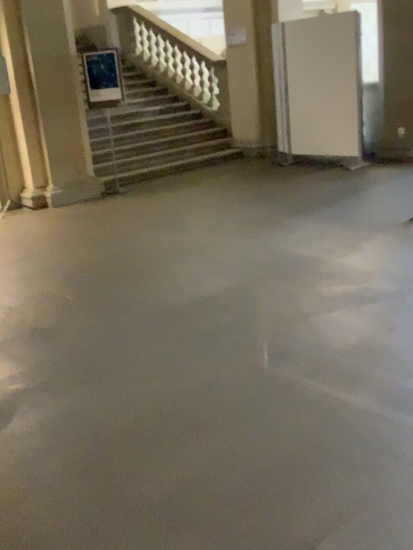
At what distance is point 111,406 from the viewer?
3.24m

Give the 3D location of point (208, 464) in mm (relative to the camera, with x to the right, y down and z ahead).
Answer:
(9, 750, 2711)

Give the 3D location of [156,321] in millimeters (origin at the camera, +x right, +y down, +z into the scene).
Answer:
(-310, 292, 4253)

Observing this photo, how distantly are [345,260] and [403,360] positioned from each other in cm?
169

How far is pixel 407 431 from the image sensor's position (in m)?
2.81

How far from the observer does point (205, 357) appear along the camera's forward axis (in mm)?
3680

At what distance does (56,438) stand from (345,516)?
131 centimetres

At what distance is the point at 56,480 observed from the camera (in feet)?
8.81

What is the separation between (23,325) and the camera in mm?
4441

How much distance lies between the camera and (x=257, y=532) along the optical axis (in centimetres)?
230

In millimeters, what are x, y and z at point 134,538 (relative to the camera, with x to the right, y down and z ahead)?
(-245, 895, 2320)

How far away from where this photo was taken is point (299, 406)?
10.2 ft

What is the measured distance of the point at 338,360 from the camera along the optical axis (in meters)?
3.50

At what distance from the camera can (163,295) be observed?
15.4 feet
